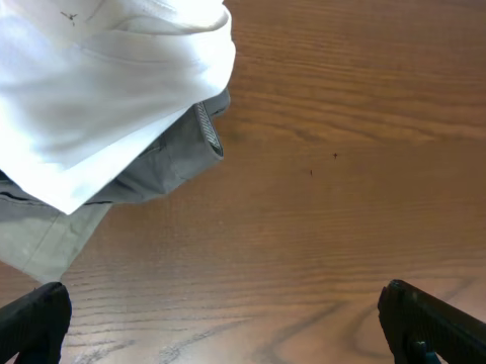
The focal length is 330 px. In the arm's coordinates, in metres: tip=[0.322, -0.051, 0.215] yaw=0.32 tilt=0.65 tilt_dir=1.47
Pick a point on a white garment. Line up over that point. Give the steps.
White garment: at (54, 81)
Going straight down, the gripper lands at: (152, 248)
Offset right in the image: about -0.069 m
Offset up in the image: about 0.102 m
Image right, in the arm's axes = (cos(yaw), sin(yaw)) = (cos(0.32), sin(0.32)) = (0.949, 0.315)
Image up, in the arm's axes = (-sin(yaw), cos(yaw)) = (-0.315, 0.949)
Move = offset right * image right + offset up * image up = -0.069 * (0.949, 0.315) + 0.102 * (-0.315, 0.949) = (-0.098, 0.075) m
Goal = tip + move = (0.322, -0.051) + (-0.098, 0.075) = (0.224, 0.024) m
Distance to move = sqrt((-0.098)^2 + 0.075^2) = 0.123 m
Lined up already (within 0.02 m)? 0.123 >= 0.02, so no
